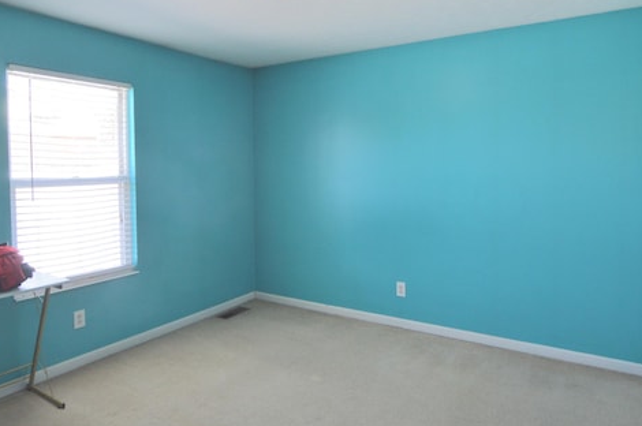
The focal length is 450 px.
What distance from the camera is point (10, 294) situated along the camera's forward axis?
7.95 feet

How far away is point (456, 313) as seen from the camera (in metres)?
3.68

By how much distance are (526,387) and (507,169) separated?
1494 millimetres

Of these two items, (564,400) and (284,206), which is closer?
(564,400)

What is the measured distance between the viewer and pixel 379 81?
3846 millimetres

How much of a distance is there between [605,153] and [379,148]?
170cm

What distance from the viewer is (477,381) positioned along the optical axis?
2.96m

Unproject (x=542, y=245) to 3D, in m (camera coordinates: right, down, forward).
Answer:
(1.61, 0.23, 3.26)

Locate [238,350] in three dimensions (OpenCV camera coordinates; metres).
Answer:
(-0.64, 1.05, 3.53)

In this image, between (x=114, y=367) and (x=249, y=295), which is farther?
(x=249, y=295)

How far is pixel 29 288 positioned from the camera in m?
2.48

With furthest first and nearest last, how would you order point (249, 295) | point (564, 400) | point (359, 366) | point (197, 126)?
point (249, 295) > point (197, 126) > point (359, 366) > point (564, 400)

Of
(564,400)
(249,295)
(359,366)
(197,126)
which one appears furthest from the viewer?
(249,295)

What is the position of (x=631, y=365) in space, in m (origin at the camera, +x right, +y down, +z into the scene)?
(2.06, 1.00, 3.03)

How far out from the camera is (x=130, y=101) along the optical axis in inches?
136

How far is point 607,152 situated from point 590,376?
1.49m

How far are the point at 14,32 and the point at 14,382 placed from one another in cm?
221

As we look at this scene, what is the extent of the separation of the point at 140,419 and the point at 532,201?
2930mm

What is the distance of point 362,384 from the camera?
9.73ft

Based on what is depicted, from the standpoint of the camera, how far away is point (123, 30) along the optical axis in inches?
128

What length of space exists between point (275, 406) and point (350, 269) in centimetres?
169

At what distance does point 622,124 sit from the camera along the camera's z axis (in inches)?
114

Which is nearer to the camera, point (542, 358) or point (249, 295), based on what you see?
point (542, 358)
